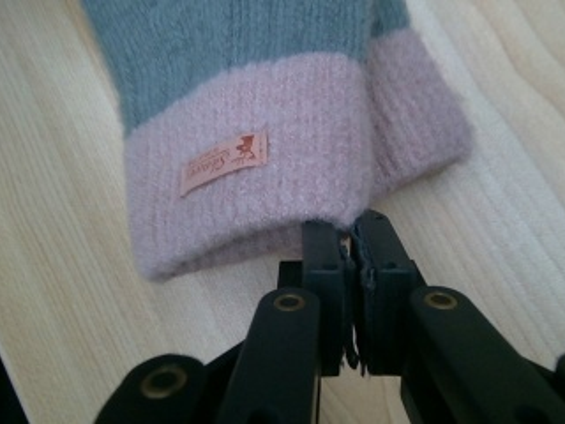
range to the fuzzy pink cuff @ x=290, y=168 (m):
0.111
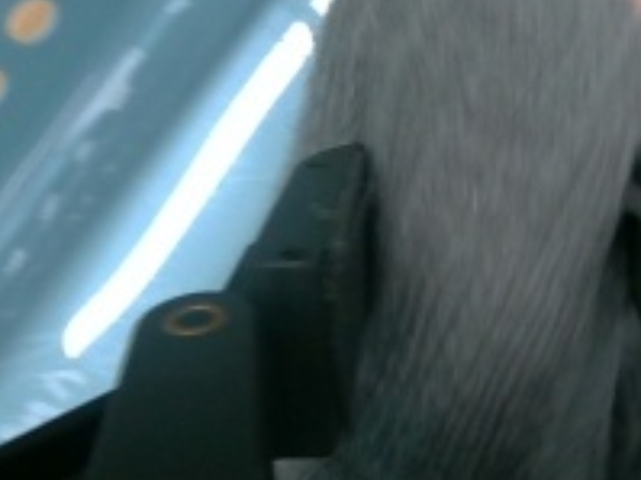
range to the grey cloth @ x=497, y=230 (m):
0.101
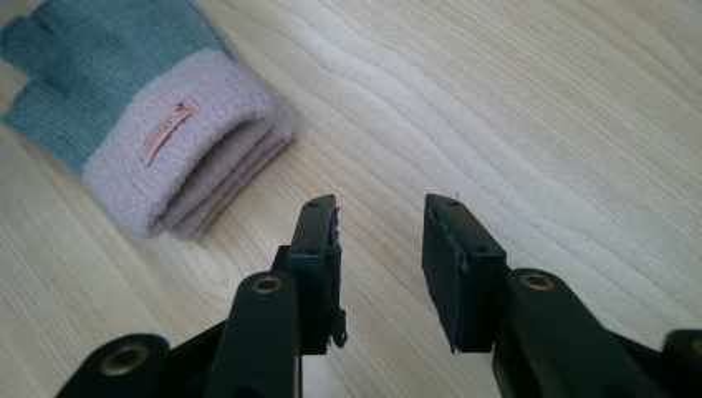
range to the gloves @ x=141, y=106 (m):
0.156
